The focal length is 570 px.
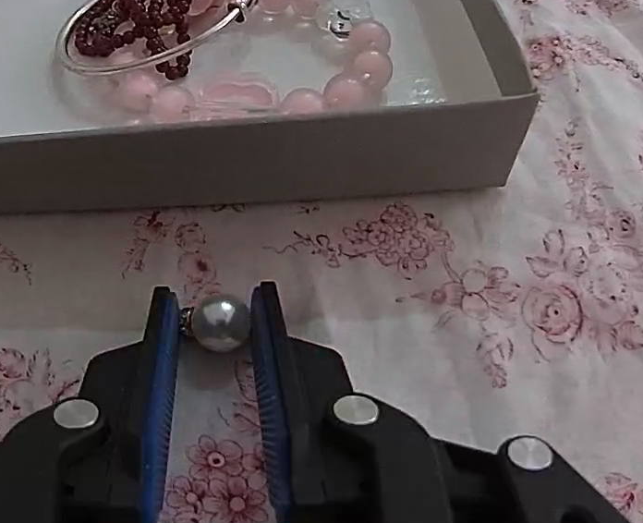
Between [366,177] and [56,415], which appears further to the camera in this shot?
[366,177]

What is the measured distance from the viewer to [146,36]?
160 mm

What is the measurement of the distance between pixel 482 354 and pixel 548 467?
57 millimetres

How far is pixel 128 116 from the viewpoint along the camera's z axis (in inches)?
6.26

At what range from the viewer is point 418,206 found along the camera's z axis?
15.0cm

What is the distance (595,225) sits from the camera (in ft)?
0.486

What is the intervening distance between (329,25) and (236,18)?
0.032 m

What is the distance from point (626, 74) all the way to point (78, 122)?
19.0cm

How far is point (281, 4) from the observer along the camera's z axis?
0.585 ft

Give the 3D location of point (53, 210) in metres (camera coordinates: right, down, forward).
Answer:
(-0.072, -0.012, 0.141)

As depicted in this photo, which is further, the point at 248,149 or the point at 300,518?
the point at 248,149

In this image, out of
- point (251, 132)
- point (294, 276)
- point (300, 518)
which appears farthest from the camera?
point (294, 276)

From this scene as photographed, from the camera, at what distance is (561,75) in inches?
6.94

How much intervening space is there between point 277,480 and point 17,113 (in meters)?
0.148

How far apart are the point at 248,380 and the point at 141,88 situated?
8.9 centimetres

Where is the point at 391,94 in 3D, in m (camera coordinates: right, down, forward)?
(0.022, -0.049, 0.165)

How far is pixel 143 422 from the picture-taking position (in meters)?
0.081

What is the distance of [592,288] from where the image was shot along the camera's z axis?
139 millimetres

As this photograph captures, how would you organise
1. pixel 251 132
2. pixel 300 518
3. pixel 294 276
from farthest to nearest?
1. pixel 294 276
2. pixel 251 132
3. pixel 300 518

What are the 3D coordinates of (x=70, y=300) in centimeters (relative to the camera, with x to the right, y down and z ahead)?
(-6.2, 1.1, 13.3)

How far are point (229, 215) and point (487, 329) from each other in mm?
72

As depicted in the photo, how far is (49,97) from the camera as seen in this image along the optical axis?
16.4cm
